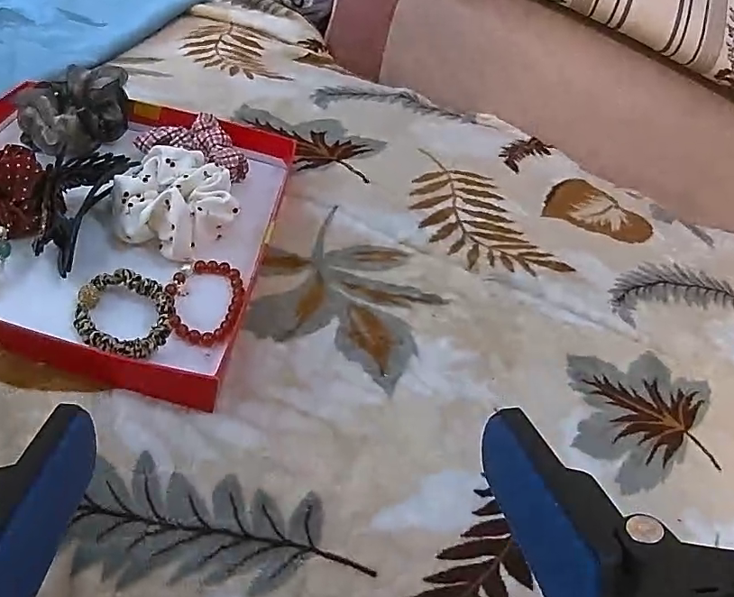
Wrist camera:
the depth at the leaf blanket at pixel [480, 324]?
Approx. 0.396 m.
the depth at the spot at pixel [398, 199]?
Approx. 0.475 m.
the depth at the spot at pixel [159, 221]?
Approx. 0.331 m.
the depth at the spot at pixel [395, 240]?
Approx. 0.435 m.
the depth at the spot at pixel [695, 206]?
Approx. 0.659 m.
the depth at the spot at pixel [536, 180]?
Approx. 0.574 m.
